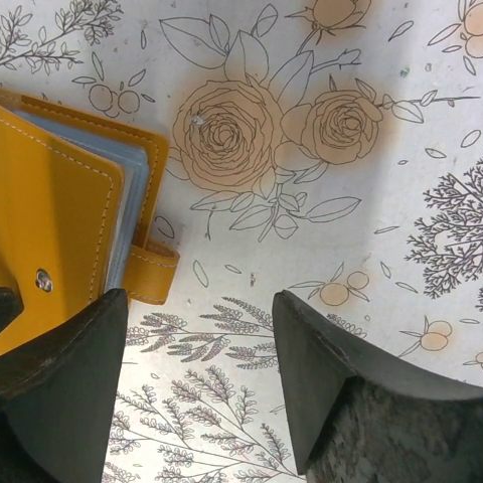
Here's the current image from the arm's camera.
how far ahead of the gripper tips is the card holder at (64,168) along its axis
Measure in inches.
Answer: 0.7
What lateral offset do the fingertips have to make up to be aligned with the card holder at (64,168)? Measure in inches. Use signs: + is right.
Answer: -1.5
